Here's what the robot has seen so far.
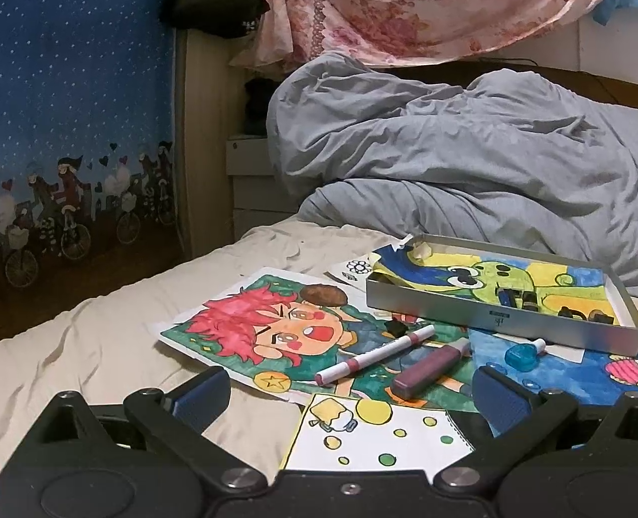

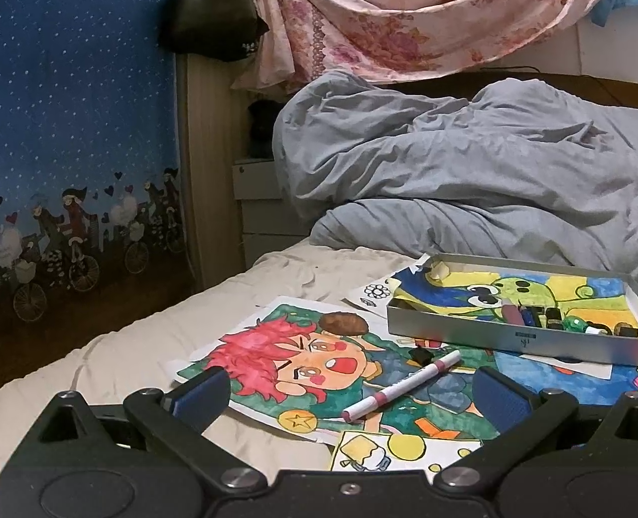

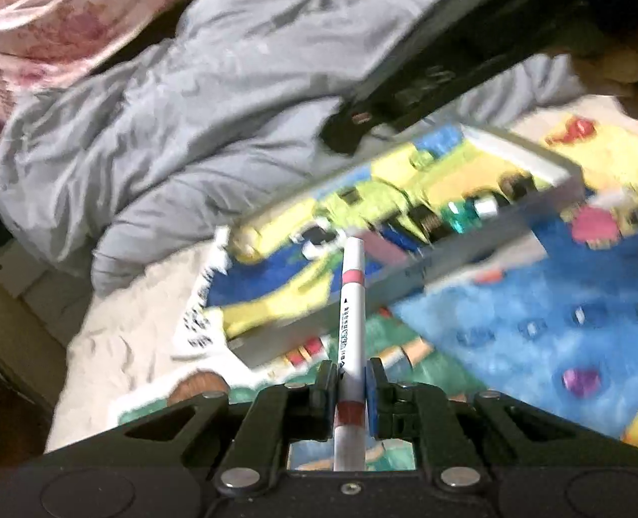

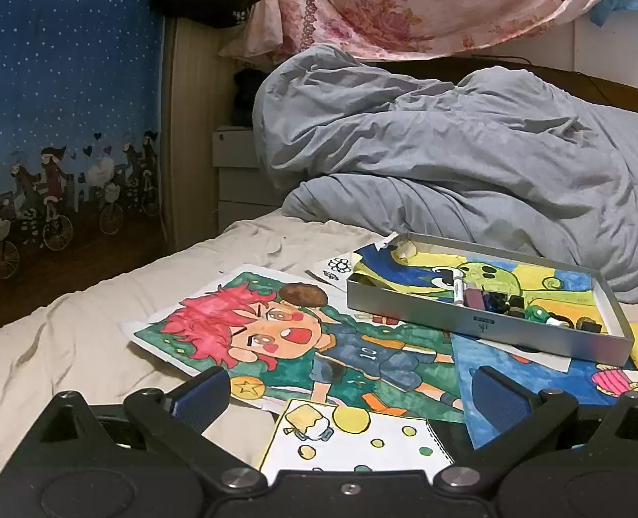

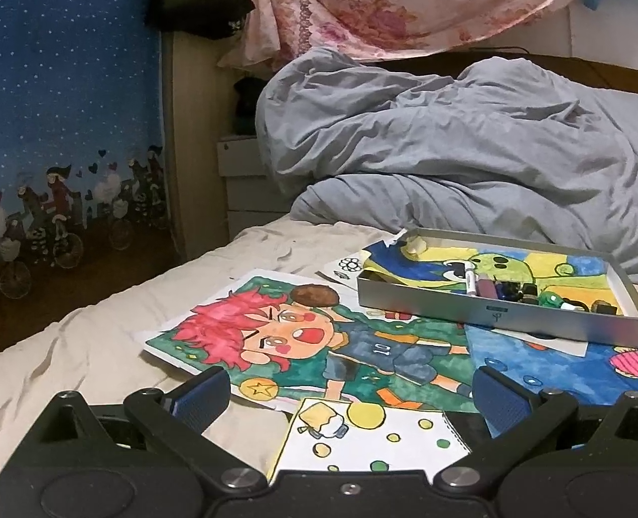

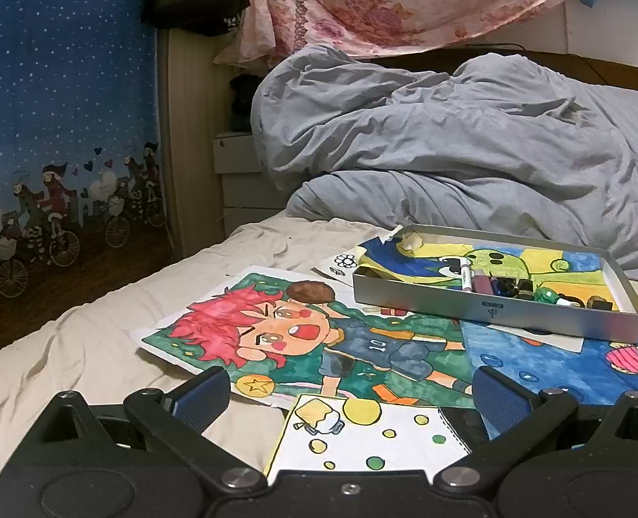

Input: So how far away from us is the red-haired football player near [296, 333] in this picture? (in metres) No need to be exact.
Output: About 0.38 meters.
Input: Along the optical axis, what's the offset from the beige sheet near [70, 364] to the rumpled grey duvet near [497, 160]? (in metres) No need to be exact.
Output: About 0.29 meters.
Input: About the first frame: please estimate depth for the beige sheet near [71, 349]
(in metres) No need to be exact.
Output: About 0.33 meters.
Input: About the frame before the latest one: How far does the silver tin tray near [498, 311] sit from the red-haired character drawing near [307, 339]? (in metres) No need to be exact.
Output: About 0.20 meters.
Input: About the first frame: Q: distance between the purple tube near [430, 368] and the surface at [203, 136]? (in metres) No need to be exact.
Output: About 1.15 meters.
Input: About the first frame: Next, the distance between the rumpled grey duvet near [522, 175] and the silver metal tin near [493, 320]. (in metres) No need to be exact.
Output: About 0.36 meters.
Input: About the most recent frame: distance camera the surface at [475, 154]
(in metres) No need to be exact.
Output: About 0.62 meters.
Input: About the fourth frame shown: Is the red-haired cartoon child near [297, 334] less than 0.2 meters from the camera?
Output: No.
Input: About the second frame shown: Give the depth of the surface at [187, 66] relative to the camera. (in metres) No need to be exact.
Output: About 1.06 meters.
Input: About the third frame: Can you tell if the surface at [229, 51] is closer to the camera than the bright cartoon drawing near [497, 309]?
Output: No.
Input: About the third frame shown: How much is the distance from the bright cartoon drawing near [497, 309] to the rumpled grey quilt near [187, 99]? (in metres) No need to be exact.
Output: About 0.52 meters.
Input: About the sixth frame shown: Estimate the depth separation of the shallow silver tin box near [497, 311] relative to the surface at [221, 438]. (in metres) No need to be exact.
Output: About 0.12 meters.
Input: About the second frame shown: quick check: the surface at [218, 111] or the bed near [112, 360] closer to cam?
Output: The bed near [112, 360].
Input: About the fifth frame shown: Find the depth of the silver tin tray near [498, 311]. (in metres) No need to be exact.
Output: About 0.36 meters.
